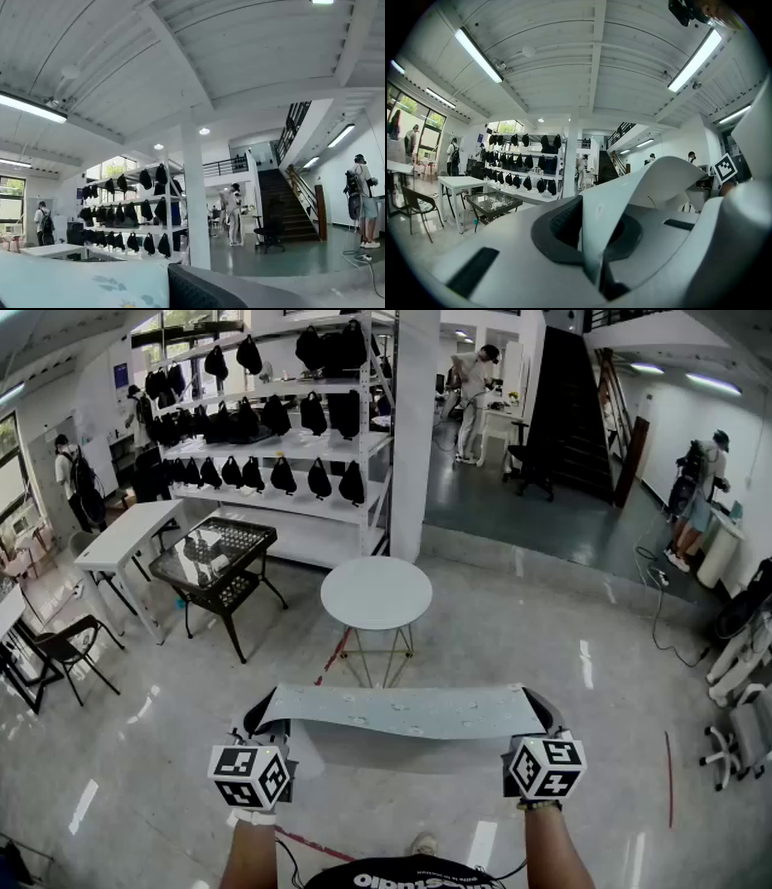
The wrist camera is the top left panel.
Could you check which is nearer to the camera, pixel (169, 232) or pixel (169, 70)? Pixel (169, 232)
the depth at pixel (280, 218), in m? Roughly 2.70 m
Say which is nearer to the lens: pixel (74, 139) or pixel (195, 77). Pixel (195, 77)
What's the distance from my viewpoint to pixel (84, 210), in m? Roughly 2.08 m
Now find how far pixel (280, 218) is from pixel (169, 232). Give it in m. Roughly 2.47 m
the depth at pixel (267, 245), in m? Roughly 2.54 m
